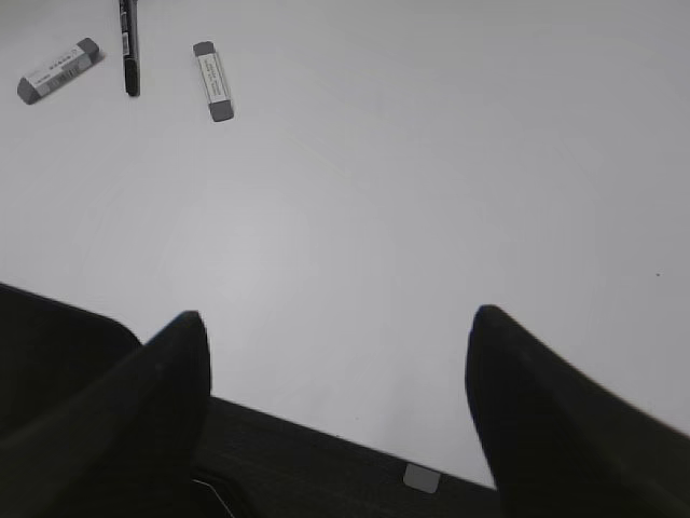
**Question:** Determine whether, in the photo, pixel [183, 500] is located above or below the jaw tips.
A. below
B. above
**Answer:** A.

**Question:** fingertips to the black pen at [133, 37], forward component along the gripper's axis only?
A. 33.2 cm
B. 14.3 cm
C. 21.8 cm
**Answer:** A.

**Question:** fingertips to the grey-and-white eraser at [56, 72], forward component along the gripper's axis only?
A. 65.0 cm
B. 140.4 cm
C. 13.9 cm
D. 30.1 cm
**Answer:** D.

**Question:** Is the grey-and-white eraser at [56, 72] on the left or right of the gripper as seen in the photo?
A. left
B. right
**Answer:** A.

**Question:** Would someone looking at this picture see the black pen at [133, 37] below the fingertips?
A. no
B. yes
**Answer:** A.

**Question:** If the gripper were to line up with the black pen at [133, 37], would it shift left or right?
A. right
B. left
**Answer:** B.

